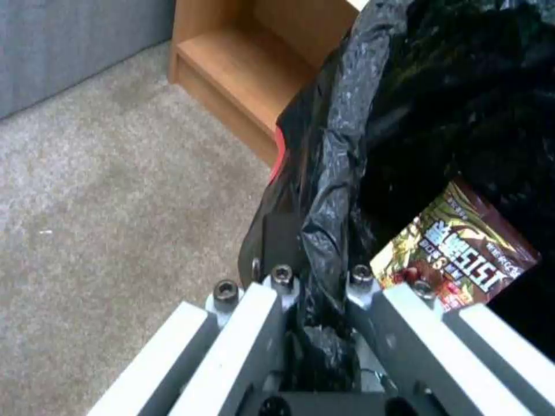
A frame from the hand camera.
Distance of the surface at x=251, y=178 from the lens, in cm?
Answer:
54.7 cm
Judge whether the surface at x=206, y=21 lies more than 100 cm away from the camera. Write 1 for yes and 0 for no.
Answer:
0
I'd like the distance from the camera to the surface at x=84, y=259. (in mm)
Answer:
356 mm
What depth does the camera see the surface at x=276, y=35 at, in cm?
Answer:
74.5 cm
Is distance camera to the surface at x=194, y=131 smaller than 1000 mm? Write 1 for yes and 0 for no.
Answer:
1
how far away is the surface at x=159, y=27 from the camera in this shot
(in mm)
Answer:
598 mm
